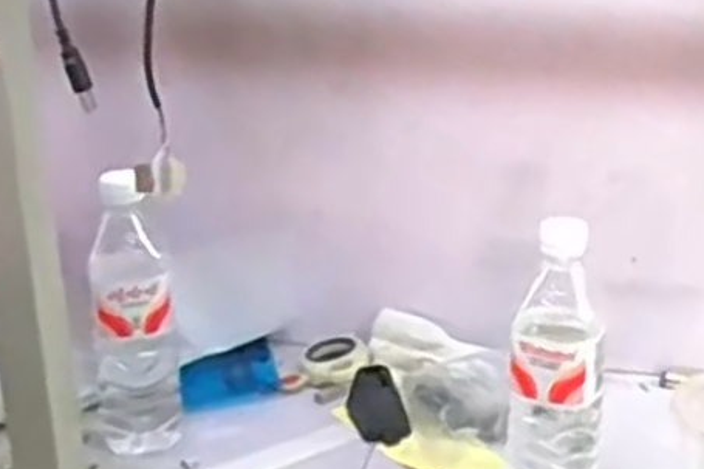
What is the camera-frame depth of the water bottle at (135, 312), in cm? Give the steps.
Edge pixels: (125, 167), (144, 455)
Real span across the line of sight ≈ 23.0 cm
Apparent span = √((144 − 125)² + (455 − 167)²) = 289 px
Focal length ≈ 1060 px
Distance = focal length × real span / apparent span = 1060 × 23.0 / 289 = 84.4 cm
